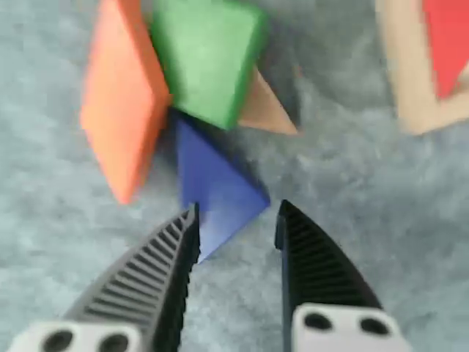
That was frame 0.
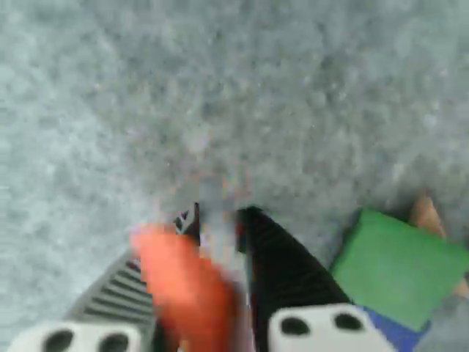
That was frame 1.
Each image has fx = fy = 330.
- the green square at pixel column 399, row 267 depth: 110 millimetres.
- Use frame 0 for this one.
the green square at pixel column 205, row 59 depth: 97 millimetres.
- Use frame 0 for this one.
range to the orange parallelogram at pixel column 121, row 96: 103 millimetres.
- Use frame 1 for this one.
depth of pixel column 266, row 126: 107 millimetres.
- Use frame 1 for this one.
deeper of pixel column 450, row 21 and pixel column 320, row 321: Pixel column 450, row 21.
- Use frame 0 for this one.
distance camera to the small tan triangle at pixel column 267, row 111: 111 millimetres.
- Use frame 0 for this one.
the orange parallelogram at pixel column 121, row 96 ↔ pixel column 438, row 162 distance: 118 millimetres.
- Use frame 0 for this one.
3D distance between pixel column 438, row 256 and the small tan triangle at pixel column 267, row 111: 102 millimetres.
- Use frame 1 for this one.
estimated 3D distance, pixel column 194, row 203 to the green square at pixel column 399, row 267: 72 millimetres.
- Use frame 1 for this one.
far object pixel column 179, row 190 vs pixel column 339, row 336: Pixel column 179, row 190.
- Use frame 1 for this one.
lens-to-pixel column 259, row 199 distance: 117 millimetres.
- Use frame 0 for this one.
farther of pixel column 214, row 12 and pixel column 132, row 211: Pixel column 132, row 211.
